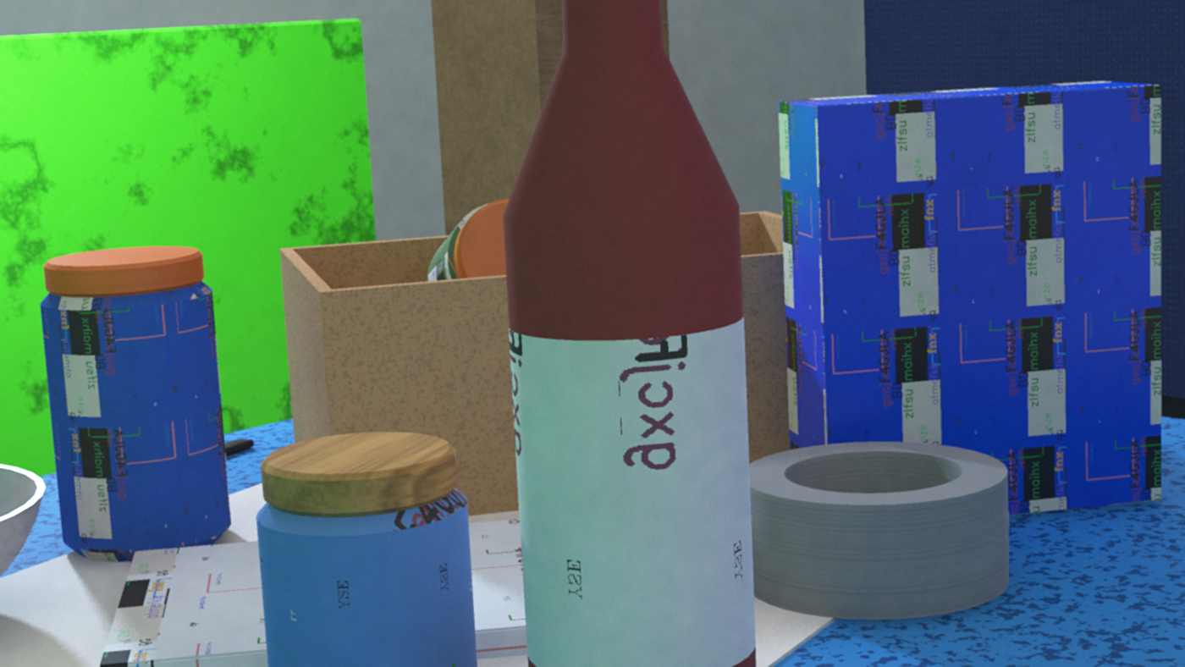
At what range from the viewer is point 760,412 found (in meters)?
1.025

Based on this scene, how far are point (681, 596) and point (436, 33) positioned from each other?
337.5cm

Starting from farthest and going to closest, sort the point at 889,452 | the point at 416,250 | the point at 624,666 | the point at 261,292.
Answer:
the point at 261,292 > the point at 416,250 > the point at 889,452 > the point at 624,666

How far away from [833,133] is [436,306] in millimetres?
217

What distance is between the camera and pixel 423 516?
26.10 inches

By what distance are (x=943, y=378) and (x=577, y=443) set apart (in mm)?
359

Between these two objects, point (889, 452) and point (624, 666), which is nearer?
point (624, 666)

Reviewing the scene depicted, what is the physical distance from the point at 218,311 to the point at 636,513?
1.860 meters

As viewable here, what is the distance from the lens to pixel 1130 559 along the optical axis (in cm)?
86.8

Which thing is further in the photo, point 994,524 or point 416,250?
point 416,250

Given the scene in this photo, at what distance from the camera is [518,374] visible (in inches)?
24.66

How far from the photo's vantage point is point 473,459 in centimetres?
99.0

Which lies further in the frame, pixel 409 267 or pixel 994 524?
pixel 409 267

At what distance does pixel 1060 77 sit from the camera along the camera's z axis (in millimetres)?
5133

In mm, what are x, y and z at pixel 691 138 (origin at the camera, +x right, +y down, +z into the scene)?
(31, -61, 612)

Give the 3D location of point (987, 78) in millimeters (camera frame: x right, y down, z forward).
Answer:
(1072, -693, 5339)

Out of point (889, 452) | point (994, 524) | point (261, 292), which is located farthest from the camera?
point (261, 292)

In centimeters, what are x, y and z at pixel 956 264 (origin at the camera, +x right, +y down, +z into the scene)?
(17.0, -3.2, 91.8)

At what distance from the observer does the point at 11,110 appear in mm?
2186

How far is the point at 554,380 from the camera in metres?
0.611

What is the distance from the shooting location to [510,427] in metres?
0.993

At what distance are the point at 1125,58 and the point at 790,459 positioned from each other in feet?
14.214

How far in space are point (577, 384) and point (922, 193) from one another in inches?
13.81
